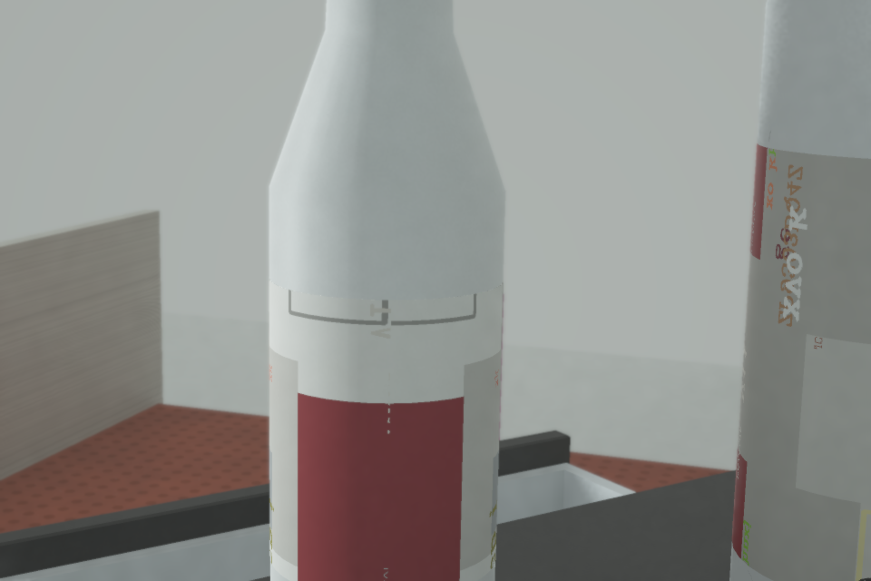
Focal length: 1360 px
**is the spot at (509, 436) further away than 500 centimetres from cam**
Nope.

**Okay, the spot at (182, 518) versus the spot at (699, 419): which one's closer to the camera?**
The spot at (182, 518).

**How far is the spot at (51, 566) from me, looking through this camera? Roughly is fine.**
54 centimetres.

